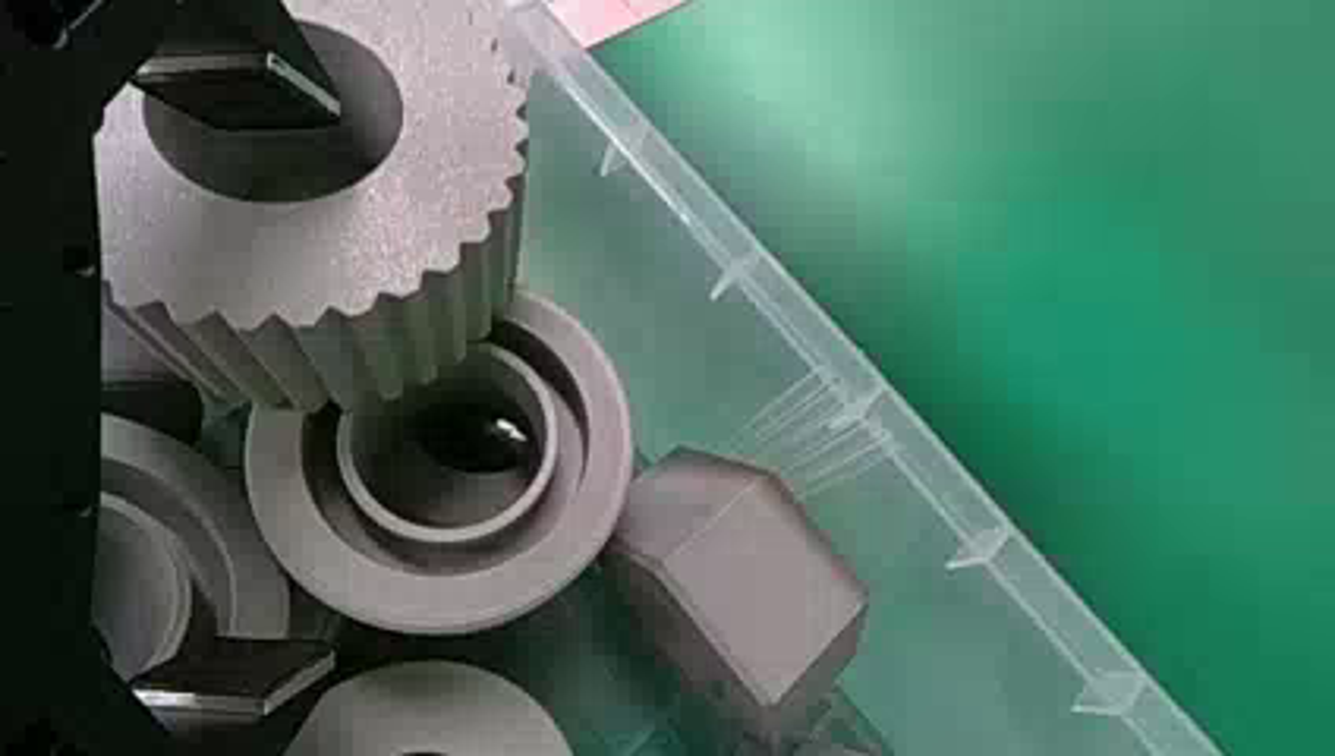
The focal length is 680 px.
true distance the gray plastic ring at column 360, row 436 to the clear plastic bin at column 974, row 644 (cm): 18.2
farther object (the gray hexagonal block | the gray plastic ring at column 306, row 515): gray hexagonal block
